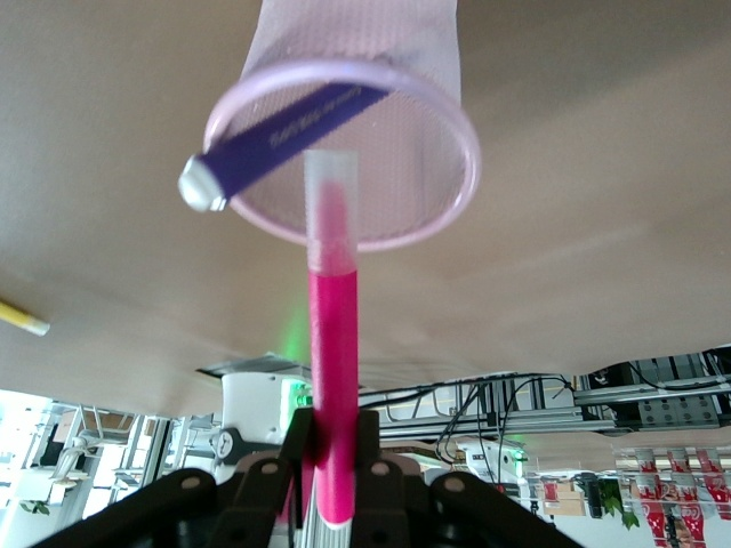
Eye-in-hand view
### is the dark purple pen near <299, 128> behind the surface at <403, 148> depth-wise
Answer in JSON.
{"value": false}

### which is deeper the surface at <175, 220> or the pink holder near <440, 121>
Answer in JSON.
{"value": "surface at <175, 220>"}

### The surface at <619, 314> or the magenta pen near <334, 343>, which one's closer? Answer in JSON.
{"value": "magenta pen near <334, 343>"}

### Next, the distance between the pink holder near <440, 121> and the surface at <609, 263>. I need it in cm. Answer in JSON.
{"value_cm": 30.1}

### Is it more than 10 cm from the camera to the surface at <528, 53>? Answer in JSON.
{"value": true}

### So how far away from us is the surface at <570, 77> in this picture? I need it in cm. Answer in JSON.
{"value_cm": 21.2}

